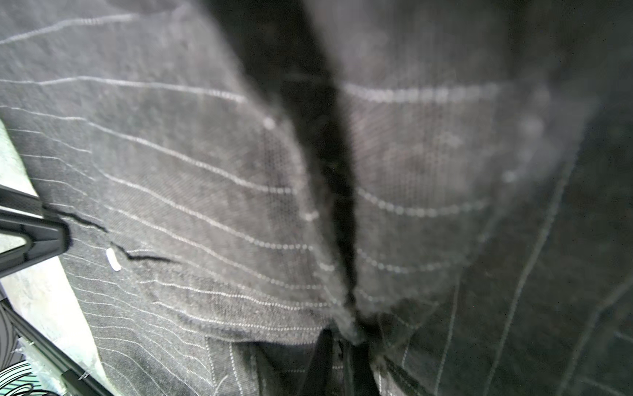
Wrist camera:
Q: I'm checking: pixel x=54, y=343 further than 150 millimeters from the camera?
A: Yes
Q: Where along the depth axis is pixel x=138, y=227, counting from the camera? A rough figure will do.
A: 102 millimeters
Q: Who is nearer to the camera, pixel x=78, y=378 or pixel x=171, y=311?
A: Pixel x=171, y=311
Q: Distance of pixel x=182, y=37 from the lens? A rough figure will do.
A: 57 millimeters
